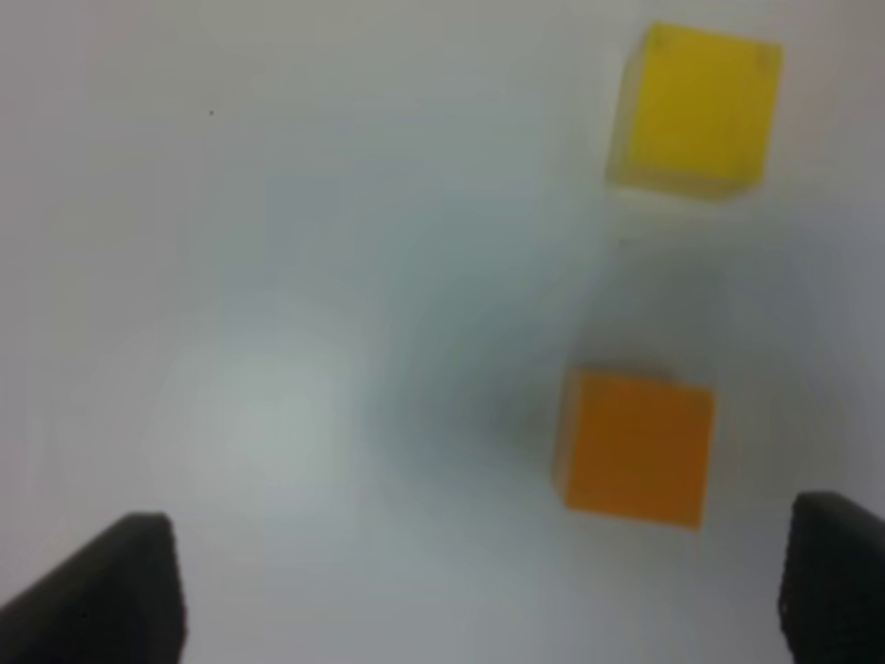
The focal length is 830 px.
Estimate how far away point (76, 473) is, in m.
0.284
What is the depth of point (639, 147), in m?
0.250
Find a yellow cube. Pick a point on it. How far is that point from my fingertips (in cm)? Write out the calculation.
Where the fingertips would meet: at (471, 551), depth ≈ 12.0 cm
Yellow cube: at (699, 90), depth ≈ 25.0 cm
Ahead = object depth - fingertip depth = 25.0 - 12.0 = 13.0 cm
Right of the fingertips ≈ 7.3 cm
Down from the fingertips ≈ -10.4 cm
Total distance = sqrt(ahead^2 + right^2 + down^2) = sqrt(13.0^2 + 7.3^2 + (-10.4)^2) = 18.2 cm
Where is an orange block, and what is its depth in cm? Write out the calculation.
Pixel: (634, 435)
Edge pixels: (624, 514), (644, 378)
Apparent size = sqrt((644 - 624)^2 + (514 - 378)^2) = 137 px
True size ≈ 4.1 cm
Distance from the camera = focal length * true size / apparent size = 830 * 4.1 / 137 = 24.8 cm
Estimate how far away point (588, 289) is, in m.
0.284
